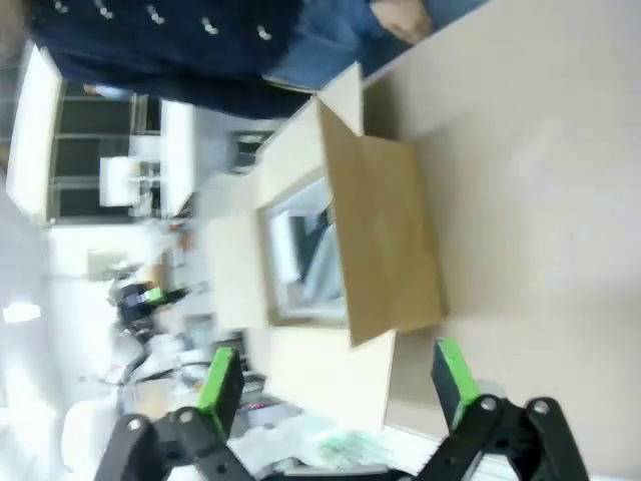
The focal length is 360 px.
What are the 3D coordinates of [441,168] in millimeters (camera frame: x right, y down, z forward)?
(157, -104, 456)

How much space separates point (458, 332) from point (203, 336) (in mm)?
2083

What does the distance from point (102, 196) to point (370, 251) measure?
5.50 meters

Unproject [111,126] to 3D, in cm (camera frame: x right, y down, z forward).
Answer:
(-320.7, -185.0, 470.6)

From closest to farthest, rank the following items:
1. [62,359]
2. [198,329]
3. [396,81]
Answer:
[396,81] < [198,329] < [62,359]

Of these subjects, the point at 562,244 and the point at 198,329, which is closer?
the point at 562,244

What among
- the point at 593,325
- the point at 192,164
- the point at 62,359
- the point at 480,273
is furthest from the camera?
the point at 62,359

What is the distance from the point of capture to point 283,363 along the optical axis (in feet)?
2.06

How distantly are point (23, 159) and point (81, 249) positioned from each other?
161.7 cm

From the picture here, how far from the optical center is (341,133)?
40.7cm

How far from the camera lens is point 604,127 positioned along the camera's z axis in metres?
0.27

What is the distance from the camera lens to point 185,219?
17.523 feet

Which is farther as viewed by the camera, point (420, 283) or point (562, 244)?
point (420, 283)

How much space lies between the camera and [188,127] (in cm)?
171.3

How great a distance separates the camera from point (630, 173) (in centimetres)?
25.3

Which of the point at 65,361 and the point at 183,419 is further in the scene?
the point at 65,361

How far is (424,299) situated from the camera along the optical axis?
0.45m

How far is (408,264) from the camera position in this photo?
44.1 centimetres

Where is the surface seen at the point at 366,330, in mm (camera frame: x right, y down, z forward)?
(46, 85, 370)

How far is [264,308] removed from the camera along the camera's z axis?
701 millimetres

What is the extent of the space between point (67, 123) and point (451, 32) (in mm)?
5779

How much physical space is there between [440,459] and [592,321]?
0.33m

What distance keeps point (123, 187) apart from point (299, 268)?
4985 mm
